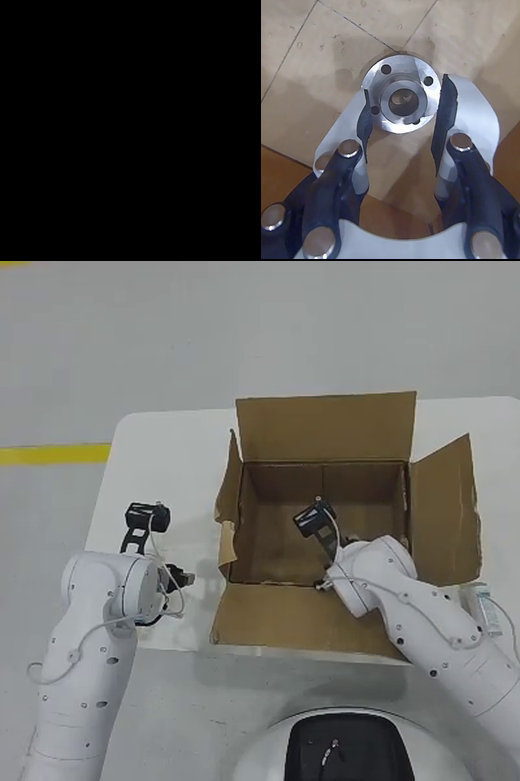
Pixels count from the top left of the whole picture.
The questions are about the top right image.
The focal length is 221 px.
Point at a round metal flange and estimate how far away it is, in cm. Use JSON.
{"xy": [402, 99], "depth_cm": 15.3}
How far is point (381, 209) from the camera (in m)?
0.171
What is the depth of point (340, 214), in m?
0.069
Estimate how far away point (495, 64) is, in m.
0.153
